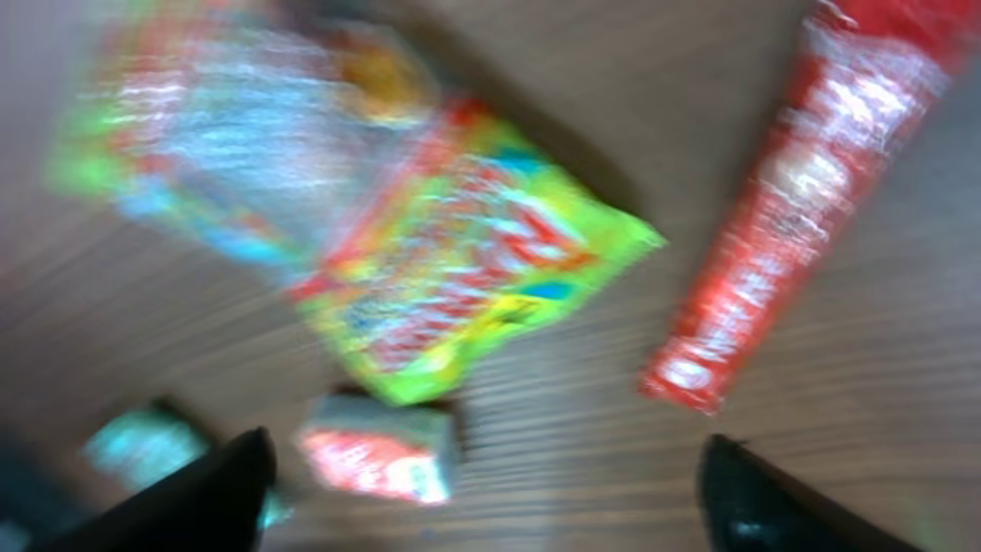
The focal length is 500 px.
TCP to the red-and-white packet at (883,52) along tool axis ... 0.07 m
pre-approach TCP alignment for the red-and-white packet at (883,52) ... 0.10 m right; 0.07 m up
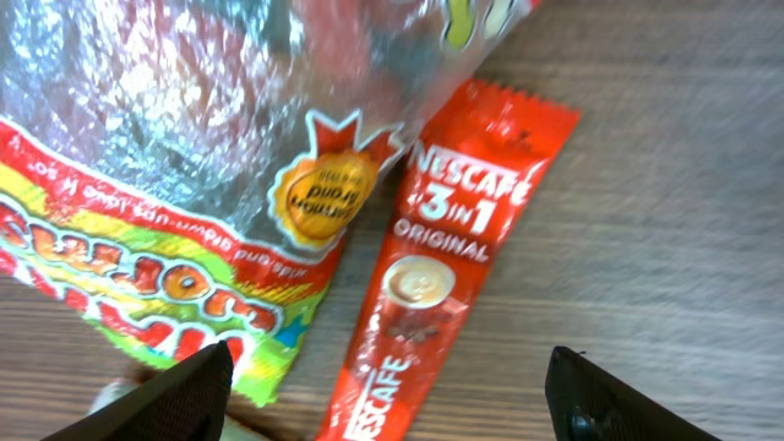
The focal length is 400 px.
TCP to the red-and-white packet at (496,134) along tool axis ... 0.02 m
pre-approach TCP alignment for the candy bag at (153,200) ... 0.05 m left; 0.04 m up
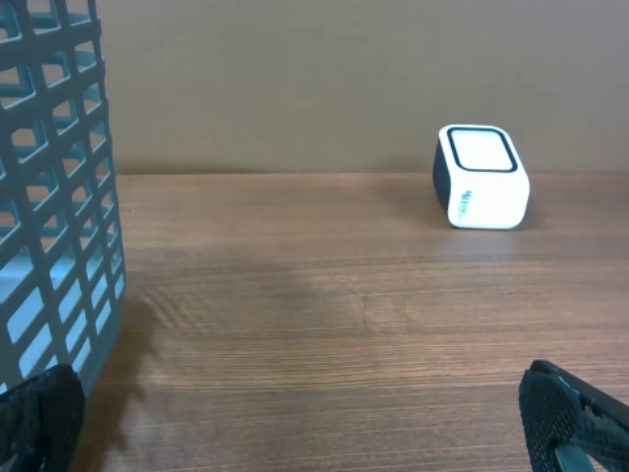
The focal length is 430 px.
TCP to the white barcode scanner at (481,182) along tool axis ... 0.38 m
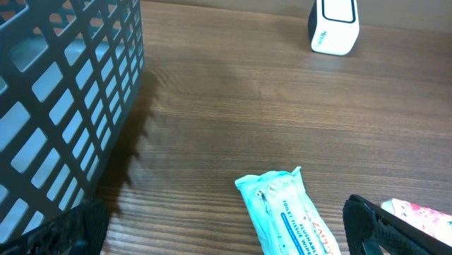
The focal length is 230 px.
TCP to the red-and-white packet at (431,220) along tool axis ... 0.11 m
